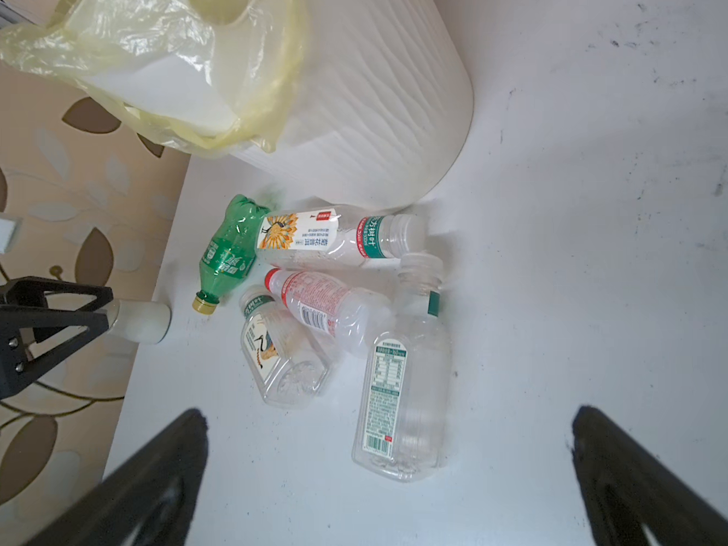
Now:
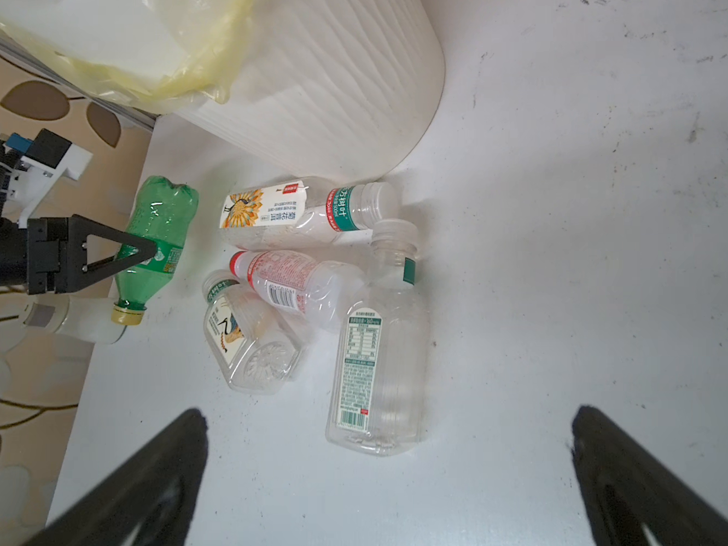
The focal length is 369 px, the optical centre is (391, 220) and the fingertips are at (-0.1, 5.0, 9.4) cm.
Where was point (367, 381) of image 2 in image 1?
[392, 409]
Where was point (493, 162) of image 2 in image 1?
[518, 200]
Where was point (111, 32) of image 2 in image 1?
[176, 97]
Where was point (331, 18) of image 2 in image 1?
[367, 72]
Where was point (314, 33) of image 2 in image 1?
[351, 86]
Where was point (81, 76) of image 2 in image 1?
[145, 124]
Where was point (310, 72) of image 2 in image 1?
[347, 119]
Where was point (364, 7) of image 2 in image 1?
[397, 58]
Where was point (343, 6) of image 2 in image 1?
[379, 60]
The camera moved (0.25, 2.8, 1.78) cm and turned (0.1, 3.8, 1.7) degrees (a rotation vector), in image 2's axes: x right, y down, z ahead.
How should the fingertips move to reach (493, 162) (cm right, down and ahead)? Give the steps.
Match in image 1: (518, 200)
Lens distortion: small, but non-square pixels can throw off triangulation
Depth ≈ 32.6 cm
Right of the camera ≈ 9.0 cm
Down from the camera ≈ -4.8 cm
Offset = (right, down, depth) - fingertips = (9.0, -4.8, 32.6) - (-0.1, 5.0, 9.4) = (9.1, -9.8, 23.2) cm
Between the fingers? no
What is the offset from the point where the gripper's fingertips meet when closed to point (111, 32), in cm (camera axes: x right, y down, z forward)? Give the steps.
Match in image 1: (176, 97)
Lens distortion: small
With the camera's turn undone = (176, 97) rotated by (-0.1, -3.8, -1.7) degrees = (138, 100)
Parallax in y = 100 - 32 = 68 px
Pixels from centre = 100 - 220 = -120 px
Depth = (focal length * move down - pixels from centre * move ahead) / parallax = (369 * 2.8 - (-120) * 1.78) / 68 = (1033.2 - (-213.6)) / 68 = 1246.8 / 68 = 18.3 cm
Right of the camera ≈ -14.0 cm
Down from the camera ≈ -8.7 cm
Offset = (right, down, depth) - fingertips = (-14.0, -8.7, 18.3) - (-0.1, 5.0, 9.4) = (-13.9, -13.7, 8.9) cm
Between the fingers? no
